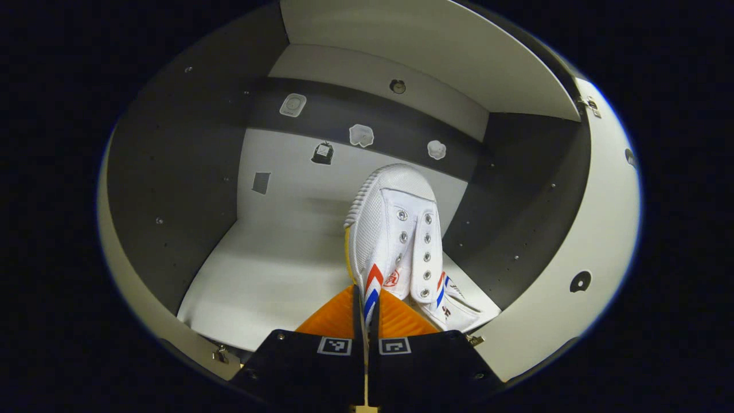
1. How far does the camera sit from the shelf located at (258, 286)?
0.188m.
2. Camera distance of the spot at pixel (226, 118)?
0.164m.
3. Estimate depth: the spot at pixel (332, 254).
0.310m.
